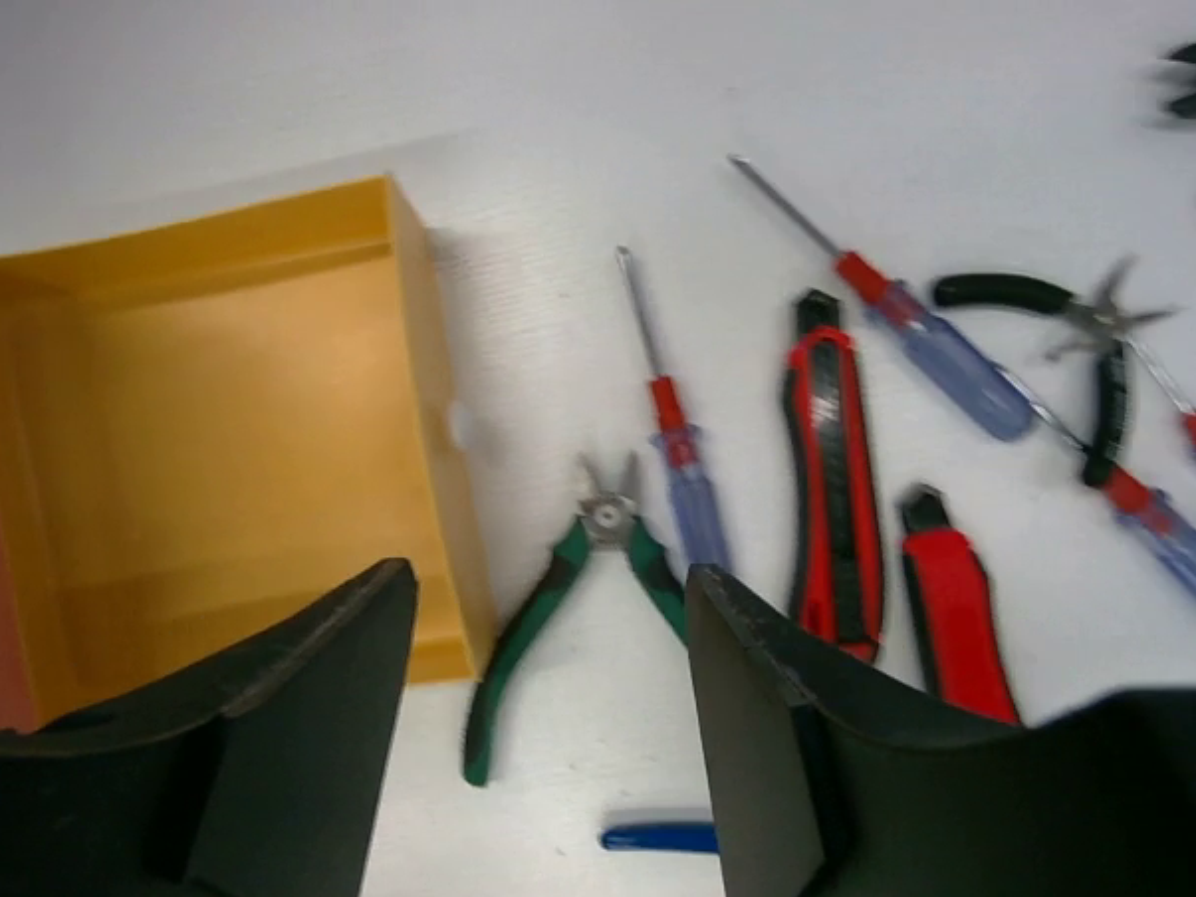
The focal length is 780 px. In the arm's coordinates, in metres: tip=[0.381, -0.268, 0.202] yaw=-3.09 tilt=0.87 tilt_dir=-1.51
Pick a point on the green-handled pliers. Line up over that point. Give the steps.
Green-handled pliers: at (605, 524)
Where the gripper would land: (568, 522)
Offset right in the image ~ 0.016 m
Offset up in the image ~ -0.001 m
Image right, in the arm's axes = (cos(yaw), sin(yaw)) = (cos(-3.09), sin(-3.09)) = (-0.999, -0.052)
Image up, in the arm's axes = (-sin(yaw), cos(yaw)) = (0.052, -0.999)
Move = offset right * image right + offset up * image up = 0.016 * (-0.999, -0.052) + (-0.001) * (0.052, -0.999) = (-0.016, 0.000) m
New position = tip + move = (0.381, -0.268) + (-0.016, 0.000) = (0.365, -0.268) m
Length of the move = sqrt((-0.016)**2 + 0.000**2) = 0.016 m
Lined up before moving (within 0.02 m)? 0.016 < 0.02, so yes
